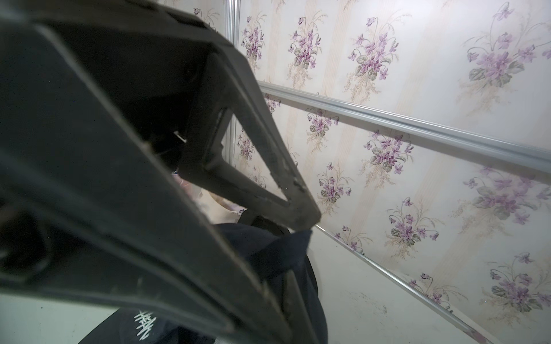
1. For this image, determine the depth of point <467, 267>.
About 465 mm.
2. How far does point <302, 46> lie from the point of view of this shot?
It's 605 mm away.
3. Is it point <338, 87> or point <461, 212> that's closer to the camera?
The closer one is point <461, 212>.
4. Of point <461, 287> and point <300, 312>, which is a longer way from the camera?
Farther: point <461, 287>
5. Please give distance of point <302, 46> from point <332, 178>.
Roughly 402 mm.
